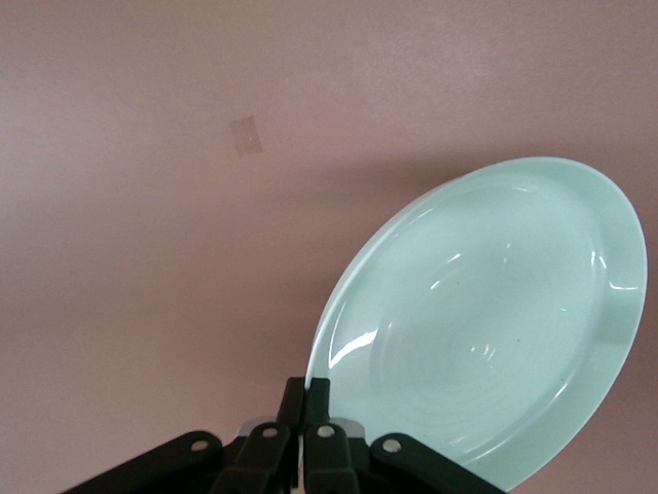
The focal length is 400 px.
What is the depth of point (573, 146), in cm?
27.5
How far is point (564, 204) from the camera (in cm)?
16.9
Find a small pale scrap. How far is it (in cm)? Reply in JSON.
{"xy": [243, 129], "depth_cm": 32.6}
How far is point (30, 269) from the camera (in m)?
0.432
